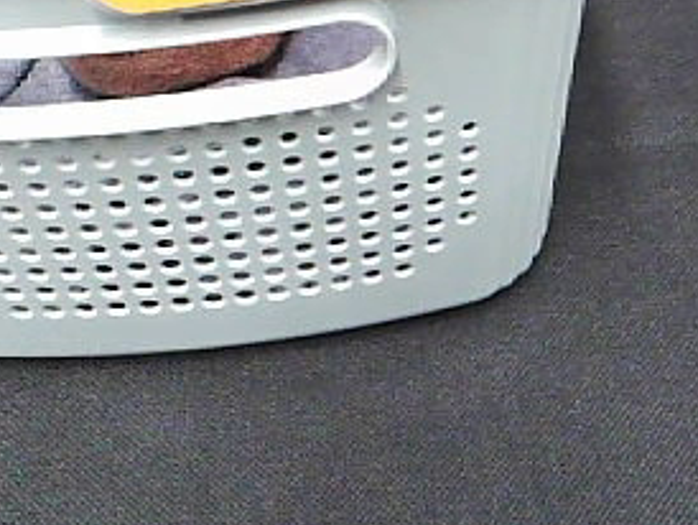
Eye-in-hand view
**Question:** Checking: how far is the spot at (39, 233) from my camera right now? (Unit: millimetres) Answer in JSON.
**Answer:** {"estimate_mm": 367}

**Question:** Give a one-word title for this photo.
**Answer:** Basket

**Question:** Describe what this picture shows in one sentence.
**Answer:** A light grey plastic basket with rows of small holes and a white-rimmed handle slot sits on a dark grey fabric surface, with some purplish-grey and brown soft material visible inside.

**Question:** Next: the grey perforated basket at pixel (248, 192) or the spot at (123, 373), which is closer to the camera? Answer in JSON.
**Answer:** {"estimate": "grey perforated basket at pixel (248, 192)"}

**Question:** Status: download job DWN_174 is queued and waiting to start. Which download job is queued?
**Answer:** Job DWN_174

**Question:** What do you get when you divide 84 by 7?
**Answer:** 84 divided by 7 is 12.

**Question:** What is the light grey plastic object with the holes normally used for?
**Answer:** It is normally used for holding and carrying household items.

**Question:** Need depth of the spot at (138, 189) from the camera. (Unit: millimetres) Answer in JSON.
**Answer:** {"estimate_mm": 352}

